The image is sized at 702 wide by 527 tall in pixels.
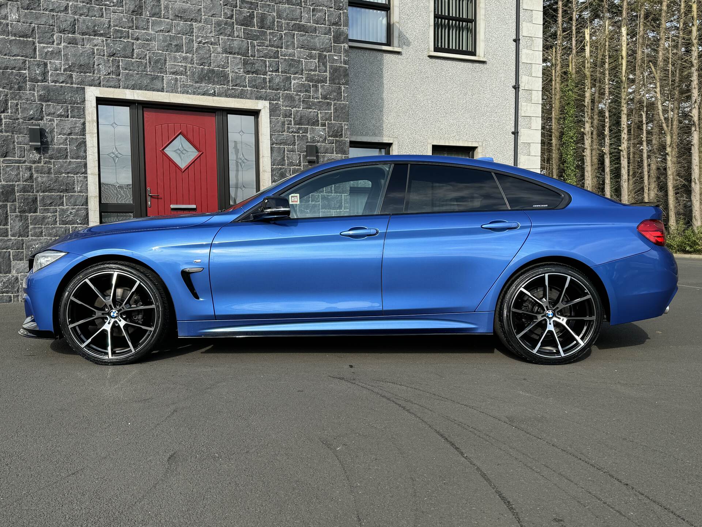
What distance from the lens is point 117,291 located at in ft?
15.2

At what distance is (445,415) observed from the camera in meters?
3.41

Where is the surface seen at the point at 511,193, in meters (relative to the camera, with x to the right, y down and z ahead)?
(1.28, -0.56, 4.84)

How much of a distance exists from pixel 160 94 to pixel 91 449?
7.16 metres

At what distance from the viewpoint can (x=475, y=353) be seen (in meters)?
5.06

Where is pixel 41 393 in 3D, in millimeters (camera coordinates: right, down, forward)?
(-1967, 826, 3855)

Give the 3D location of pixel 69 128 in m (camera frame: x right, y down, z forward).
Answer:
(-3.97, -1.90, 8.55)

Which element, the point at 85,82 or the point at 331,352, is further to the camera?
the point at 85,82

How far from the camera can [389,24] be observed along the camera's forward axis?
12023 millimetres

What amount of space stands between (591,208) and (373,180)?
67.9 inches

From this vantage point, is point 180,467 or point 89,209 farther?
point 89,209

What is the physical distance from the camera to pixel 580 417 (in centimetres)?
341

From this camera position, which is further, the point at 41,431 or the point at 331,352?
the point at 331,352

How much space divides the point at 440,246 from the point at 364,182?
82 cm

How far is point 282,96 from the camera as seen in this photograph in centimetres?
976

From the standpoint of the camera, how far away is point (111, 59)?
344 inches

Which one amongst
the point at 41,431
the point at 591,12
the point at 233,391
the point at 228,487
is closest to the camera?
the point at 228,487

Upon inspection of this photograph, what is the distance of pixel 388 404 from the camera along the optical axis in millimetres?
3609

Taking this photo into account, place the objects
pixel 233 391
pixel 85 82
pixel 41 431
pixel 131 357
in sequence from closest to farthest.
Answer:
1. pixel 41 431
2. pixel 233 391
3. pixel 131 357
4. pixel 85 82

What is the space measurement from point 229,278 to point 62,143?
5.38 m

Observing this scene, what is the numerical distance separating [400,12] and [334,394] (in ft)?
33.0

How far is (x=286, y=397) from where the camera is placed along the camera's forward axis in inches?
148

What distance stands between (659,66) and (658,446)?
33461 millimetres
